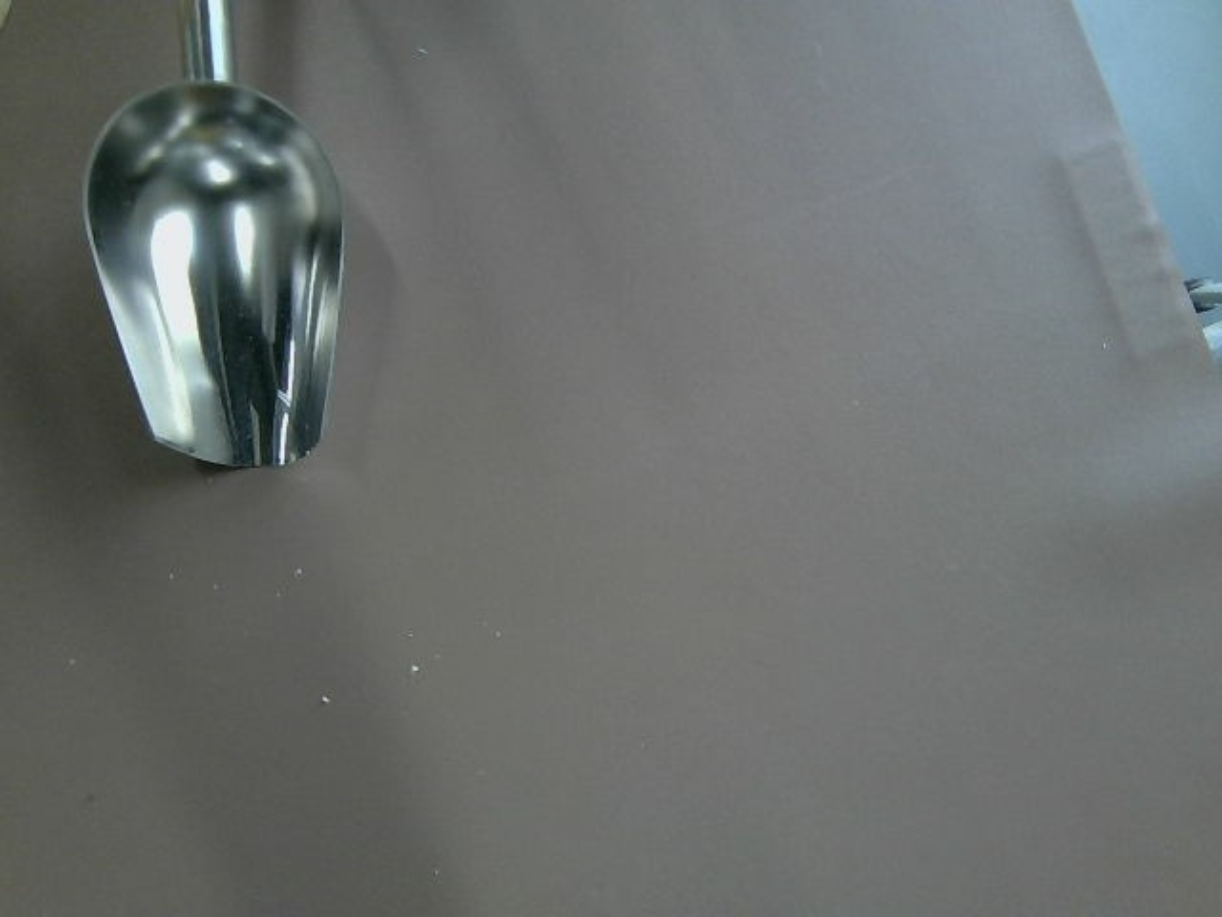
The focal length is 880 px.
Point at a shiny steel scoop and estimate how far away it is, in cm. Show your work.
Location: (210, 190)
Edges: (90, 233), (340, 233)
Size in the image = 340 - 90 = 250 px
True size ~ 9.3 cm
Distance from the camera = focal length * true size / size in the image = 880 * 9.3 / 250 = 32.7 cm
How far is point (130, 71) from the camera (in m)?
0.37
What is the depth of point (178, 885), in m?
0.37
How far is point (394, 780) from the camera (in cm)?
37.6
